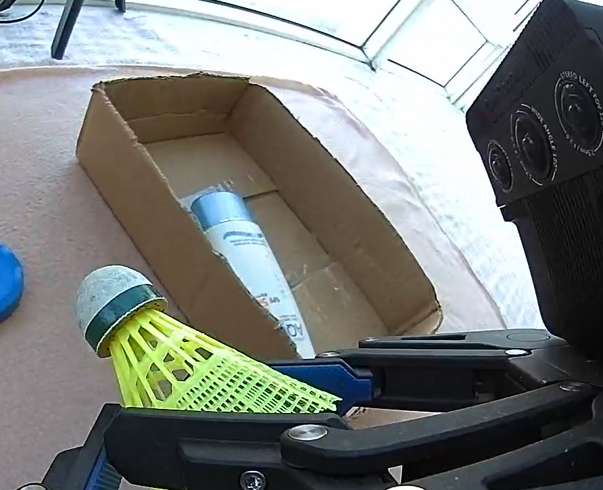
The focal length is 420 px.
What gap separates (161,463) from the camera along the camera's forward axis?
0.08 meters

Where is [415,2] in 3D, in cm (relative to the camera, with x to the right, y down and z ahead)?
(31.5, -60.8, 89.4)

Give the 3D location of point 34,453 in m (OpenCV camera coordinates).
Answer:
(-0.121, 0.095, 0.145)

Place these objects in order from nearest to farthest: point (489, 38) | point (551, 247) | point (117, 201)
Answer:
point (551, 247) < point (117, 201) < point (489, 38)

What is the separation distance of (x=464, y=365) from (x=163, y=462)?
9.0 cm

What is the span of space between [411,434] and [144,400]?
74mm

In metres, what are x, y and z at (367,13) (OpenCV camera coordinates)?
(0.188, -0.567, 0.907)

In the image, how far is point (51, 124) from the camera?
0.28 m

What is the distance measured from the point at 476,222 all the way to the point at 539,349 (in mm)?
694

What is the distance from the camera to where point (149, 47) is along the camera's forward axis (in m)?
0.45

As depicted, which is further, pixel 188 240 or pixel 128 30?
pixel 128 30

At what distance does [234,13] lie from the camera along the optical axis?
65.5cm

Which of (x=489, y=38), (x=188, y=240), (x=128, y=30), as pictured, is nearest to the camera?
(x=188, y=240)

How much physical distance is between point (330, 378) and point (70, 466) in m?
0.08

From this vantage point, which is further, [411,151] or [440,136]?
[440,136]

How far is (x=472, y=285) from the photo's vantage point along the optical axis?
21.56 inches

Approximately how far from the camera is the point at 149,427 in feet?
0.25

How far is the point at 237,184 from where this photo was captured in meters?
0.35

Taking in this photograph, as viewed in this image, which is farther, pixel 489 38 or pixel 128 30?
pixel 489 38

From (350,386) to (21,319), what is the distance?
0.562 ft

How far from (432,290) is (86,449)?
0.29m

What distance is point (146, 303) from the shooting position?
0.11m

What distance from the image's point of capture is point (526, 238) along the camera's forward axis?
12.0 cm
